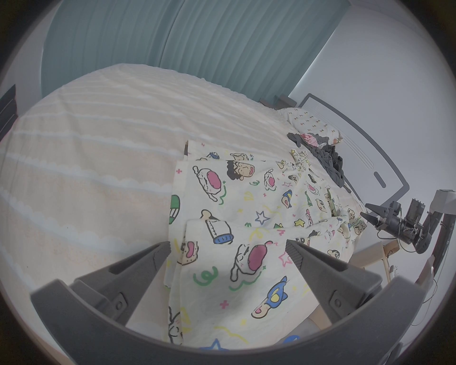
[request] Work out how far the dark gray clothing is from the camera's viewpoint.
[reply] about 65.7 centimetres
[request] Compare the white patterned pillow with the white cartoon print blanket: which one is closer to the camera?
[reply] the white cartoon print blanket
